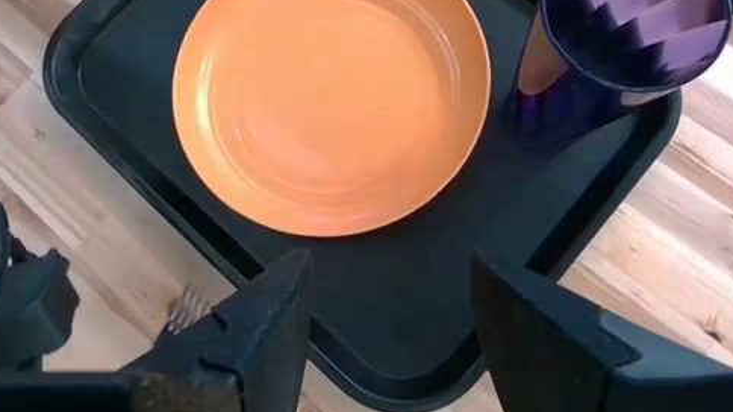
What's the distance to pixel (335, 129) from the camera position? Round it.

0.40m

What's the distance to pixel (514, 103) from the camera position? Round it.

0.36m

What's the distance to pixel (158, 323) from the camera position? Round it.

0.39m

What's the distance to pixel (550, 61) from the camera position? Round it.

0.26m

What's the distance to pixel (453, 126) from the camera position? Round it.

0.38m

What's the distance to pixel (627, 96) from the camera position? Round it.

0.25m

